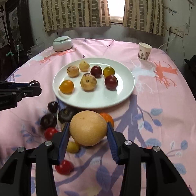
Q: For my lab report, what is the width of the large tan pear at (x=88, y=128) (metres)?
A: 0.043 metres
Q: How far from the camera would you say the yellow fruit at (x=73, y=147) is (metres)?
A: 0.169 metres
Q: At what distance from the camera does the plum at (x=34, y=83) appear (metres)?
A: 0.168 metres
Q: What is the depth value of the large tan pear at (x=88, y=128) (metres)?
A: 0.100 metres
